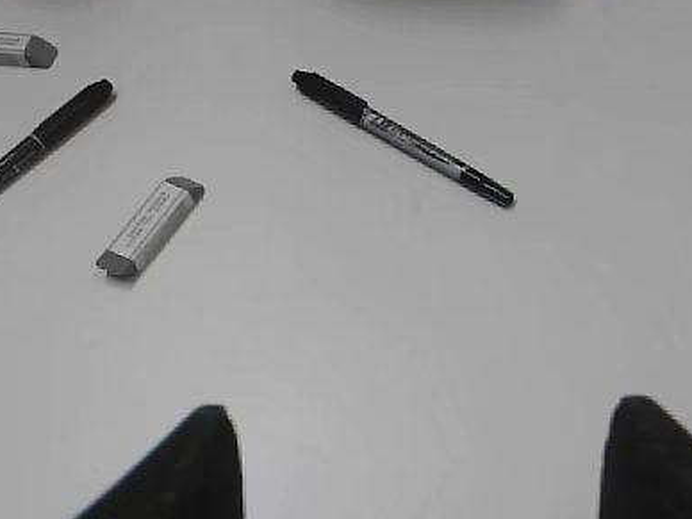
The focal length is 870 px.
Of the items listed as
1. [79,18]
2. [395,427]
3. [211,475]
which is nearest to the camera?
[211,475]

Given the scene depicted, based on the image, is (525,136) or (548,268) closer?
(548,268)

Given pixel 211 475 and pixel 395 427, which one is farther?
pixel 395 427

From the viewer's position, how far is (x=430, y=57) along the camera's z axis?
0.480m

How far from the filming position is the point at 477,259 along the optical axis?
1.328ft

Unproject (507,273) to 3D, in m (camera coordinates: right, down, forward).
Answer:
(0.074, 0.007, 0.399)

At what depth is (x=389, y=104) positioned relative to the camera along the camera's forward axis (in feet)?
1.524

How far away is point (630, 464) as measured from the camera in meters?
0.103

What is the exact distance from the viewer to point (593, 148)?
1.430ft

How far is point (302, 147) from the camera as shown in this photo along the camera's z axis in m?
0.453

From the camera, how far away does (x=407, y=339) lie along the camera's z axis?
0.385 m

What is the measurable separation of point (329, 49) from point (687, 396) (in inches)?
10.53

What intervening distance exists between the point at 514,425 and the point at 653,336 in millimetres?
76

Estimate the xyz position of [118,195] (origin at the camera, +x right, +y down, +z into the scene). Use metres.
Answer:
(-0.110, -0.031, 0.446)

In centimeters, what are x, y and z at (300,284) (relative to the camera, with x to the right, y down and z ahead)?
(-2.1, 1.2, 40.7)

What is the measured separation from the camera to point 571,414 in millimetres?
358

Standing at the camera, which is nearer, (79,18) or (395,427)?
(395,427)

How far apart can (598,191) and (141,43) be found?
0.264 meters

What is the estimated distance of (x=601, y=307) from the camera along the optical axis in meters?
0.385

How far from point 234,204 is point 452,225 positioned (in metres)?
0.107

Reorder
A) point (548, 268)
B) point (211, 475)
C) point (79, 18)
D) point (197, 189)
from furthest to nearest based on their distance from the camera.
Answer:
point (79, 18), point (197, 189), point (548, 268), point (211, 475)

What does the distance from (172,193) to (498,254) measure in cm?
15.8

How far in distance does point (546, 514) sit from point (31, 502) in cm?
20.4
